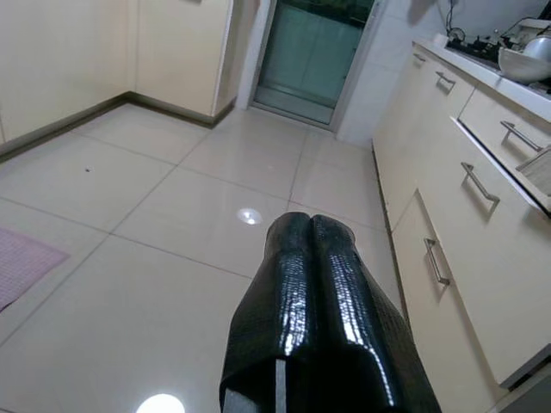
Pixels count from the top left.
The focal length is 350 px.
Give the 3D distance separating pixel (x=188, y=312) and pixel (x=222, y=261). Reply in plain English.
Between pixel (x=188, y=312) and pixel (x=222, y=261), the distance is 0.217 m.
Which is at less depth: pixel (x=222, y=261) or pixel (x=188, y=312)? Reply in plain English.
Comparing pixel (x=222, y=261) with pixel (x=188, y=312), the nearer to the camera is pixel (x=188, y=312).
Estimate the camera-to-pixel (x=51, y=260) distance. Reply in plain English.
Pixel (x=51, y=260) appears at a camera distance of 0.960 m.
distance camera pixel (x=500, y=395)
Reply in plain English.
From where the picture was taken, pixel (x=500, y=395) is about 0.602 m away.
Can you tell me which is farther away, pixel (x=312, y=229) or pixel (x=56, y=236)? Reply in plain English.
Of pixel (x=312, y=229) and pixel (x=56, y=236), the one with the larger depth is pixel (x=56, y=236).
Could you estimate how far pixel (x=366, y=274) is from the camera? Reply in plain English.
Pixel (x=366, y=274) appears at a camera distance of 0.071 m.
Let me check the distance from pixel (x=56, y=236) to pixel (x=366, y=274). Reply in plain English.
A string stretched from pixel (x=56, y=236) to pixel (x=366, y=274) would measure 1.174 m.
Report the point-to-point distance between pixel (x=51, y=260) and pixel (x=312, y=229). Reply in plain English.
The Euclidean distance from pixel (x=51, y=260) to pixel (x=312, y=229) measures 1.086 m.
